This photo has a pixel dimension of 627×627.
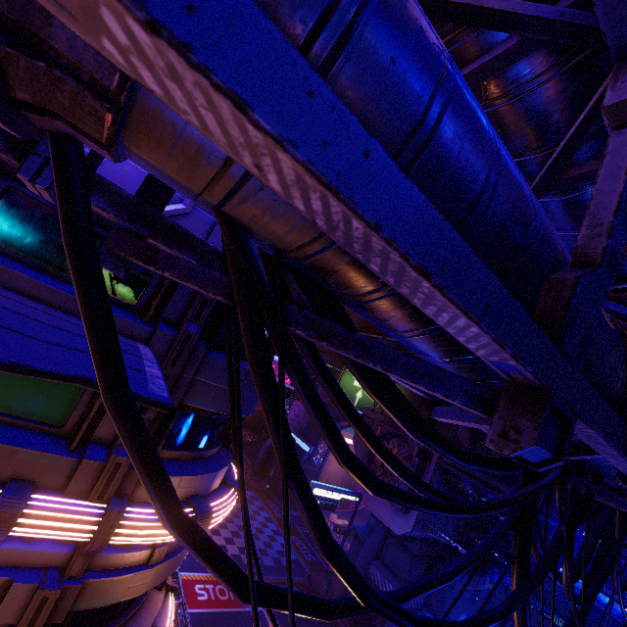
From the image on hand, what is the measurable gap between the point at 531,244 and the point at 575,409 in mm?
902

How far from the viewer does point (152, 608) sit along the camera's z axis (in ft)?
30.9

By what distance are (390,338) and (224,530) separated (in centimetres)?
2352

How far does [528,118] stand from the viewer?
3.03m

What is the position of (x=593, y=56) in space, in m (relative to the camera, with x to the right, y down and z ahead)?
(2.28, -2.10, 2.56)

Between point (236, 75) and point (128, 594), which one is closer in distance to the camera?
point (236, 75)

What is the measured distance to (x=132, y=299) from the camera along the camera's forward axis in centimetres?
745

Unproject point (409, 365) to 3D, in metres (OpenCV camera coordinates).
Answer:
(0.51, 0.28, 1.66)

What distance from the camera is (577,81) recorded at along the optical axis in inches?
106

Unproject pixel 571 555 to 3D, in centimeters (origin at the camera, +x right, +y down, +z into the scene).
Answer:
(362, 340, 439)

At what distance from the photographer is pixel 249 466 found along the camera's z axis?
40562mm

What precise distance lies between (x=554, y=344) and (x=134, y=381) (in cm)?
382

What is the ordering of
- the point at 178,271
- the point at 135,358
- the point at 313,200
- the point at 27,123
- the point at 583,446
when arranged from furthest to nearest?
the point at 135,358
the point at 583,446
the point at 178,271
the point at 27,123
the point at 313,200

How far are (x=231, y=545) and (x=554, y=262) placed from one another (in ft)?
95.9

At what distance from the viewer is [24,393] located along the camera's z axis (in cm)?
654

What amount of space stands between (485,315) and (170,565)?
433 inches

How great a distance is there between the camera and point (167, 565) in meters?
8.34

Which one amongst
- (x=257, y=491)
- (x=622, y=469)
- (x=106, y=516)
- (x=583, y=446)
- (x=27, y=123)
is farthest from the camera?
(x=257, y=491)

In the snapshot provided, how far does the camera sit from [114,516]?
6430 millimetres

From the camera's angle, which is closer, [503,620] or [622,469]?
[622,469]

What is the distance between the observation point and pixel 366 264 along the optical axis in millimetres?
1018

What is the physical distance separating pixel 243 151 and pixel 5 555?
9.65 meters

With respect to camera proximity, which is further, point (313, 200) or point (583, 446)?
point (583, 446)
